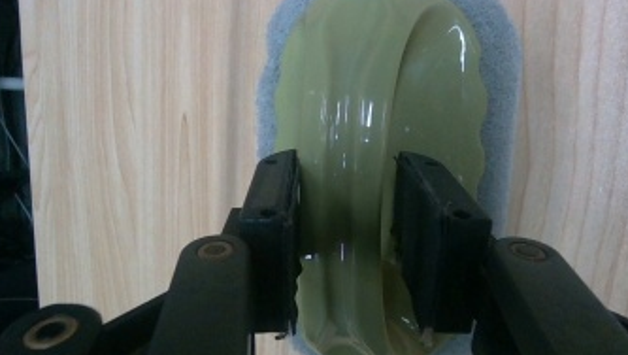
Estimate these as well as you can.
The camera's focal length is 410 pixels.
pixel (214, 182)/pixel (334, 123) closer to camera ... pixel (334, 123)
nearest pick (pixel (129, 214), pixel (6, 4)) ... pixel (129, 214)
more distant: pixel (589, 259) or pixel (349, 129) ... pixel (589, 259)
